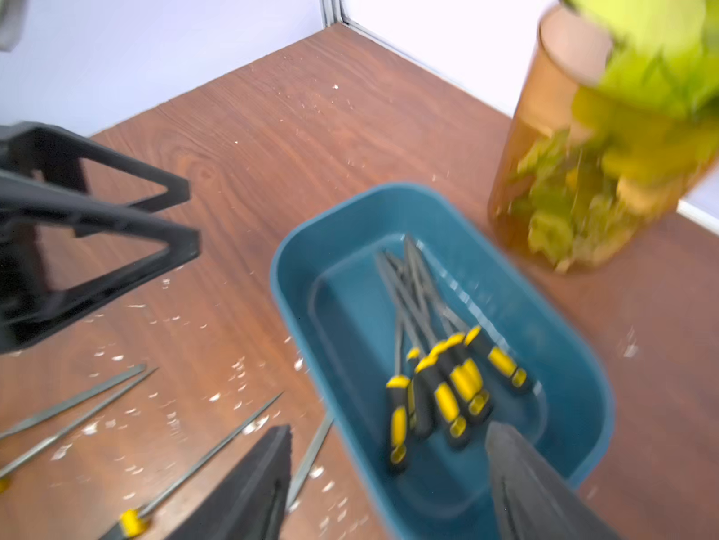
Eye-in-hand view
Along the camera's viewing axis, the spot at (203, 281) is 12.9 inches out.
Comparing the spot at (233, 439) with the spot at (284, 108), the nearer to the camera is the spot at (233, 439).
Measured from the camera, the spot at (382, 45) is 22.2 inches away.
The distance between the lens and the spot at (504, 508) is 3.3 inches.
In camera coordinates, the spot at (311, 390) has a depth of 10.2 inches.
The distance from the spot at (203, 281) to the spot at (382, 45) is 20.1 inches.
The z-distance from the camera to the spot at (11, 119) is 17.1 inches.
